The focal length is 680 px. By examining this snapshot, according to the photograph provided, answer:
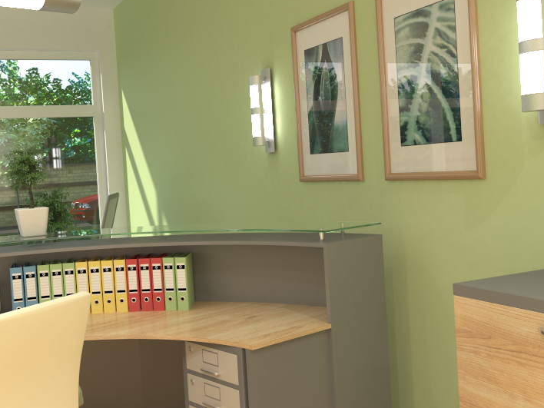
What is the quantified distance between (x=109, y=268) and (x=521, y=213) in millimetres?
2061

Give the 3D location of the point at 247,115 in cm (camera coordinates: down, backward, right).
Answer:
(-66, -510, -19)

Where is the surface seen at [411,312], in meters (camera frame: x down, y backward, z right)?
(0.55, -3.55, 0.71)

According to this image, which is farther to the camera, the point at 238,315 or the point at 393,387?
the point at 393,387

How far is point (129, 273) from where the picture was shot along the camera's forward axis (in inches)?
143

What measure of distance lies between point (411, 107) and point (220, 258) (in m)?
1.30

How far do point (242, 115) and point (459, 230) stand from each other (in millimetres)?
2402

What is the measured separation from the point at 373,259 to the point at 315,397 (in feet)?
2.33

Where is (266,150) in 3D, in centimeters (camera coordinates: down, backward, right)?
(-37, -478, -4)

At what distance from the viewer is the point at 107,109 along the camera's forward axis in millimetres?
8286

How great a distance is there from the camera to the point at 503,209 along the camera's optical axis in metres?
2.94

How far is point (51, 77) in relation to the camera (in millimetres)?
8087

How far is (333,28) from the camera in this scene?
396 centimetres

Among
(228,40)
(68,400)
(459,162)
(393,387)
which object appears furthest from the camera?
(228,40)

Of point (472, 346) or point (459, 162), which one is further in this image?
point (459, 162)

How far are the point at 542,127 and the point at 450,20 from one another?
0.71 meters

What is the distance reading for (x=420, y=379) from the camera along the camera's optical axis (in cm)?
353

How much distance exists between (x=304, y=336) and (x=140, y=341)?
1237 mm

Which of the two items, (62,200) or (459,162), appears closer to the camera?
(459,162)

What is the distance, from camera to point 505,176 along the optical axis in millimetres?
2915

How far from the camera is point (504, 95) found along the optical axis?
2880mm

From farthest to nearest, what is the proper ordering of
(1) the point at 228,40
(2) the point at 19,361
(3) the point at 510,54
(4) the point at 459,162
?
(1) the point at 228,40, (4) the point at 459,162, (3) the point at 510,54, (2) the point at 19,361

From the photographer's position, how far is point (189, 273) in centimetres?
368
